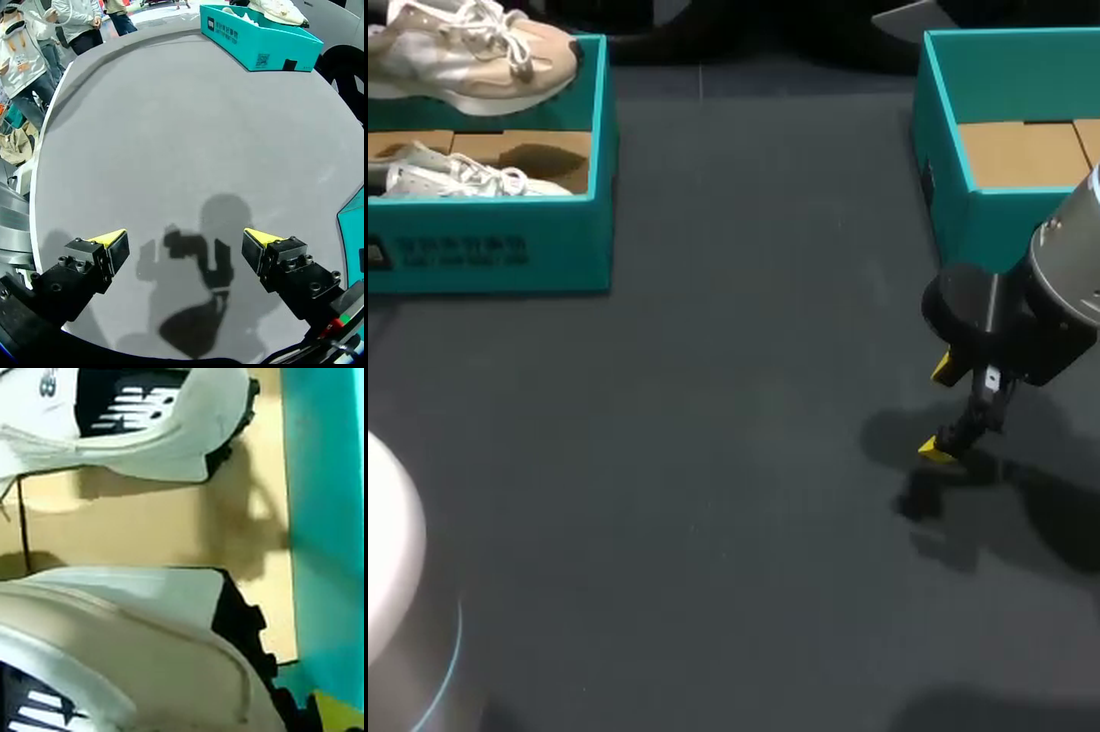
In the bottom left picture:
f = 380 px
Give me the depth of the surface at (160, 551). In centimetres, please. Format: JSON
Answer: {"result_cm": 28.8}
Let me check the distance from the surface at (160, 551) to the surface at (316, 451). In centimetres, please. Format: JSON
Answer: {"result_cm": 13.8}
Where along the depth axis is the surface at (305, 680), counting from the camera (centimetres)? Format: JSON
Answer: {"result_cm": 26.7}
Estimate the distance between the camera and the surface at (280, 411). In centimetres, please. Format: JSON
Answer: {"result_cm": 27.0}
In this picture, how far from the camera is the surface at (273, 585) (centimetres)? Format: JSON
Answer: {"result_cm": 28.8}
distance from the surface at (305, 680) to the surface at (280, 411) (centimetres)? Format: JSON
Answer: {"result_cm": 20.8}
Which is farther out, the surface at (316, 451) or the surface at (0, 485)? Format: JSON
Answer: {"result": "surface at (0, 485)"}
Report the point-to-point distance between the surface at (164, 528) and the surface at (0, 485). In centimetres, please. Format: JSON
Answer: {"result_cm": 13.5}
